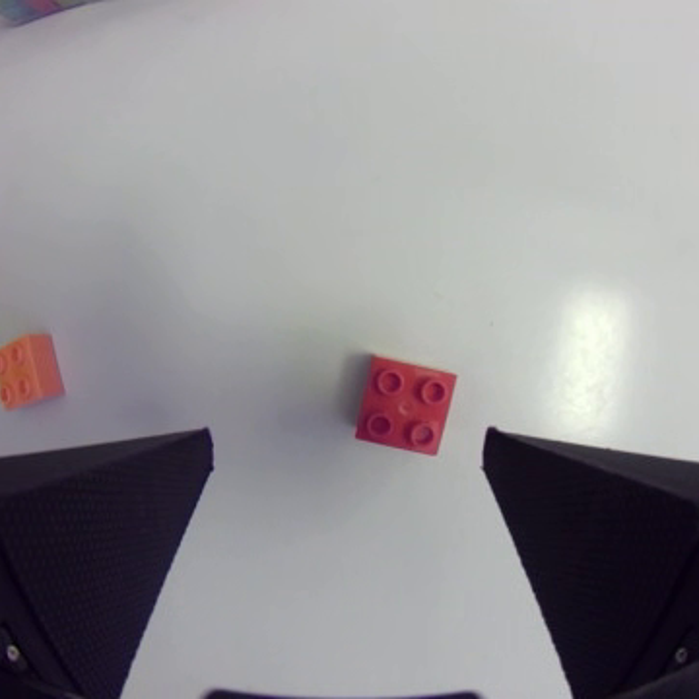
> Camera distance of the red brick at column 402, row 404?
159 mm.
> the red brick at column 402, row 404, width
31 mm.
